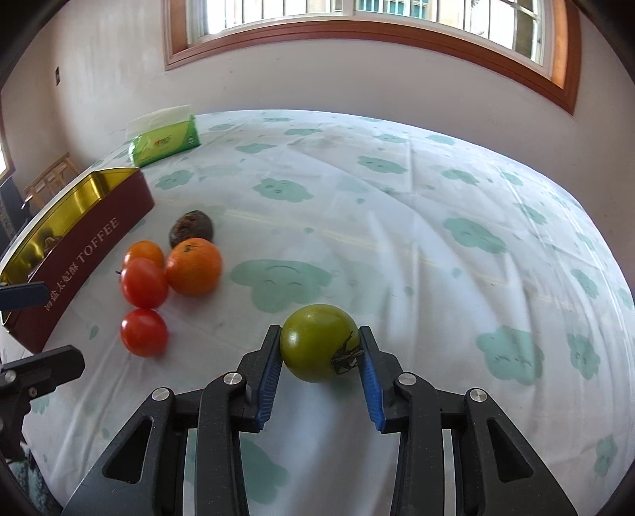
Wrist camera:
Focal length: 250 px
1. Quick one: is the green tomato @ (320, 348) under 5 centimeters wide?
yes
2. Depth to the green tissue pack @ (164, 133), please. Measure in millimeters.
about 314 millimeters
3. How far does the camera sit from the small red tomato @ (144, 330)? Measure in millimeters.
about 109 millimeters
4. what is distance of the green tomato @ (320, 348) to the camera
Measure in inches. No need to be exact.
about 4 inches
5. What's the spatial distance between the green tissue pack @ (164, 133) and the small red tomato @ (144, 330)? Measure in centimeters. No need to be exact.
about 38 centimeters
